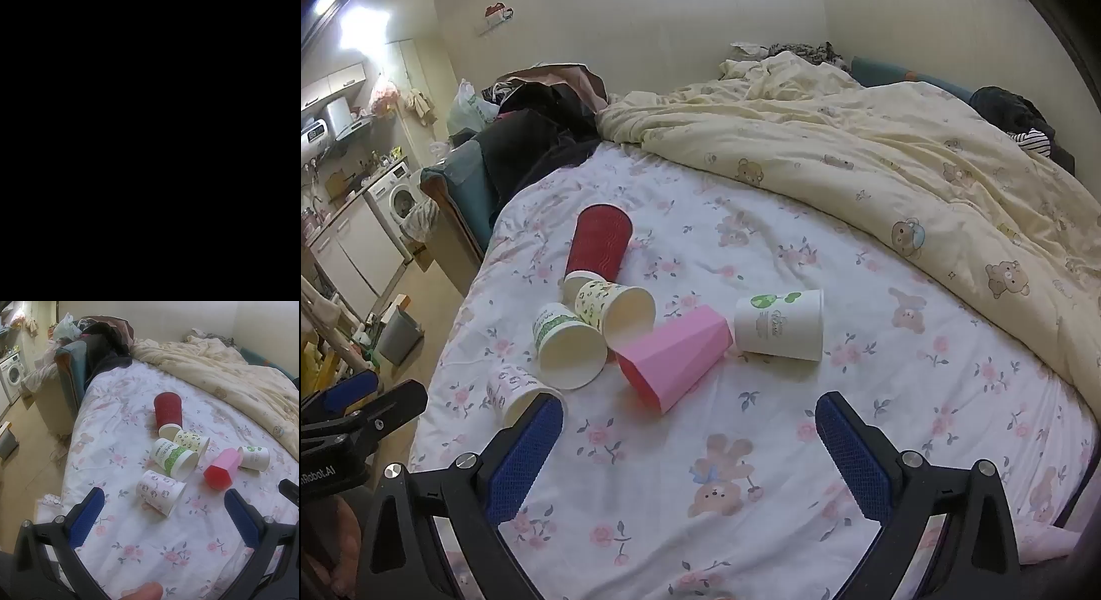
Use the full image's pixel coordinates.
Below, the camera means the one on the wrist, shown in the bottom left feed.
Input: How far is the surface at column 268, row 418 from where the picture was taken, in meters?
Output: Approximately 0.380 m.
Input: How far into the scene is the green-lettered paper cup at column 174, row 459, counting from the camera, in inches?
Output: Approximately 10.2 in.
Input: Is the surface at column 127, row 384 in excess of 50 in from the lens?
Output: Nope.
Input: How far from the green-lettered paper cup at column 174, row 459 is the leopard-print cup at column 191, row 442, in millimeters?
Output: Approximately 66 mm.
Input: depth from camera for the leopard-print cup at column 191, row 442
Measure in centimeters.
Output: Approximately 29.6 cm.
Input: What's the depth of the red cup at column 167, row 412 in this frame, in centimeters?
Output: Approximately 35.9 cm.
